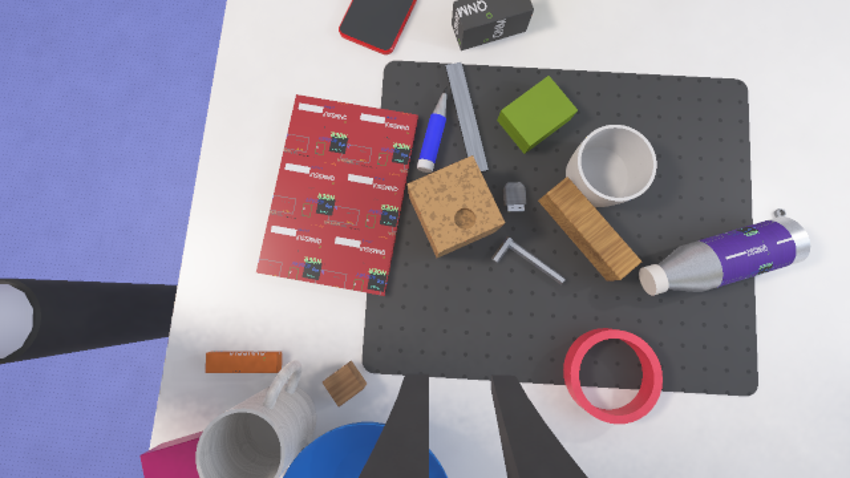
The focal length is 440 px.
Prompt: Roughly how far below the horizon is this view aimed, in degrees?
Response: 83°

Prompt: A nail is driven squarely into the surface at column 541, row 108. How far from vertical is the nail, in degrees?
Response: 0°

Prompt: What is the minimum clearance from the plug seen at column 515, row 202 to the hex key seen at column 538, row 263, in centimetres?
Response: 3 cm

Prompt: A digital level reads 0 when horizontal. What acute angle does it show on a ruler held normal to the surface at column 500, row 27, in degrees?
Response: 1°

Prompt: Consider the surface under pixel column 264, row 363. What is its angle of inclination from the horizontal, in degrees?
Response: 0°

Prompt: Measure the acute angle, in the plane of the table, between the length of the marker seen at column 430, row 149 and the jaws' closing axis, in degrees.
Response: 76°

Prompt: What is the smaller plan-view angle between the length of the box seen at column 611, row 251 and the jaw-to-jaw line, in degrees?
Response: 50°

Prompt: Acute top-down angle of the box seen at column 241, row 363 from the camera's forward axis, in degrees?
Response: 89°

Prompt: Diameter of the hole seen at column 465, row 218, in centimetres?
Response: 2 cm

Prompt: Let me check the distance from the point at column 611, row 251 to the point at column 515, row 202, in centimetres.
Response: 11 cm

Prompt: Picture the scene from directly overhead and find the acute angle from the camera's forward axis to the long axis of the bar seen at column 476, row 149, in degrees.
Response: 11°

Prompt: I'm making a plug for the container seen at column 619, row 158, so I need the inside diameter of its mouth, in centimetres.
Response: 7 cm

